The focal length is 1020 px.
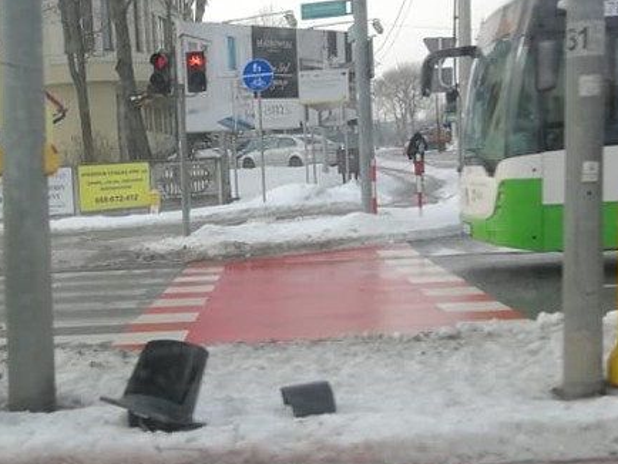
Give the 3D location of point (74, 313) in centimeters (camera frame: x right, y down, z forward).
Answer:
(-253, 89, 1081)

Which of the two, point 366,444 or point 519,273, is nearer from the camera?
point 366,444

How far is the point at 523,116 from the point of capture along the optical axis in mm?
11393

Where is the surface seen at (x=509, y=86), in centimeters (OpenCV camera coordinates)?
(220, -162, 1155)

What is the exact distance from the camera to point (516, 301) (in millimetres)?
10576

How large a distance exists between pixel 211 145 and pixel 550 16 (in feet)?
107

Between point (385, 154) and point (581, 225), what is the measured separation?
2798 inches

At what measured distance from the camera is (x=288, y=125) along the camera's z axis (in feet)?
126

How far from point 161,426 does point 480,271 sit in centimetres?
823

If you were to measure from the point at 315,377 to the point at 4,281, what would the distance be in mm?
2157

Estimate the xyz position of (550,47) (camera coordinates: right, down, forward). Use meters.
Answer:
(1.55, -1.19, 6.75)

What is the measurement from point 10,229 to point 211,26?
30.9 metres

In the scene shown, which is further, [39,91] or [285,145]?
[285,145]

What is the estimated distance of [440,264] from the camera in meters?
13.9

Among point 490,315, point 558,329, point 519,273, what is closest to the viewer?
point 558,329

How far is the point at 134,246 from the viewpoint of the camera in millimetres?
16361

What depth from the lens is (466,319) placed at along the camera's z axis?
9609mm

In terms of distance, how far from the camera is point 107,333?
31.1ft

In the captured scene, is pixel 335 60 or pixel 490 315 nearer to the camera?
pixel 490 315

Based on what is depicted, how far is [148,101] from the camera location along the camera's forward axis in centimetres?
2533

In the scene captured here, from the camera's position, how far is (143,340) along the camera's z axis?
9.04m

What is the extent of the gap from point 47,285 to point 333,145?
32892 millimetres

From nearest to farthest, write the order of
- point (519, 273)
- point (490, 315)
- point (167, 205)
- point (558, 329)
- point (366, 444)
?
point (366, 444)
point (558, 329)
point (490, 315)
point (519, 273)
point (167, 205)
